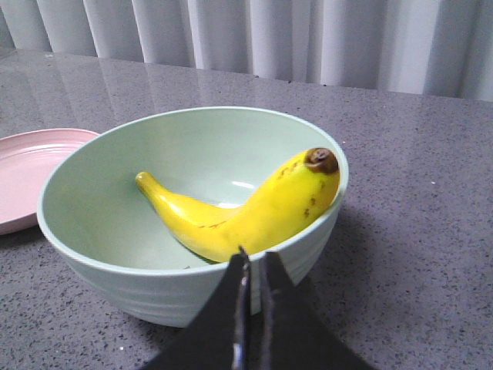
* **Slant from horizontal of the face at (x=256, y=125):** 72°
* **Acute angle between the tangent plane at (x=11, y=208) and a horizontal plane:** 1°
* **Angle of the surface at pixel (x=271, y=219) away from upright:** 12°
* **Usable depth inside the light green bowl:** 8.4 cm
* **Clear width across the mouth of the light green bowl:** 18.9 cm
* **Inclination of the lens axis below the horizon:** 34°
